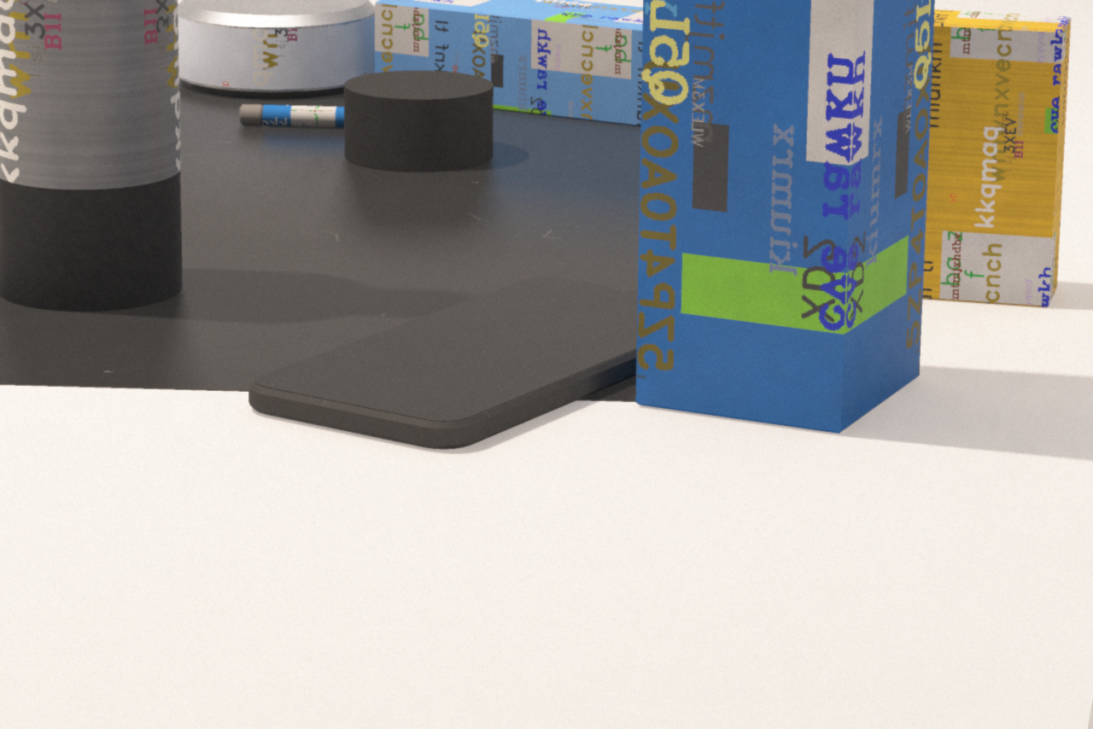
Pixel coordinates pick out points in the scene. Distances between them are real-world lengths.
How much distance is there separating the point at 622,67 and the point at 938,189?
11.38 inches

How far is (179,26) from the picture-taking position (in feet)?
4.825

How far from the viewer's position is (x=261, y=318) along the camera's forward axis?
1.122m

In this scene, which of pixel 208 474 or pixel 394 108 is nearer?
pixel 208 474

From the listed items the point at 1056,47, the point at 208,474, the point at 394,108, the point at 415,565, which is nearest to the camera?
the point at 415,565

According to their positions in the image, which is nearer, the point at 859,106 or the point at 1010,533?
the point at 1010,533

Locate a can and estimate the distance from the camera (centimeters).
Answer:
(275, 46), 144.8 centimeters

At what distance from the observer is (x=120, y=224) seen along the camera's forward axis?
3.685 feet

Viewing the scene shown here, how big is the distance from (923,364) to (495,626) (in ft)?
0.887

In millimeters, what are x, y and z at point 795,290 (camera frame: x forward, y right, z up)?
(1001, 71, 21)

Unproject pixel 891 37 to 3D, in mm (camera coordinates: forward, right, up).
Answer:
(1003, 98, 93)

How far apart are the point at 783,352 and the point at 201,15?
0.517 meters

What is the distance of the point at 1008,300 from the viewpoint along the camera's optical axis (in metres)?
1.149

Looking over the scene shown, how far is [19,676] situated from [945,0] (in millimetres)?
981

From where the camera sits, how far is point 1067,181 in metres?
1.328

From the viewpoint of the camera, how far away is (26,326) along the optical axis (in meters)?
1.110

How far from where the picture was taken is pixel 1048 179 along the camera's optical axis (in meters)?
1.136

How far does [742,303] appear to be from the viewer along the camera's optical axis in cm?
101.0
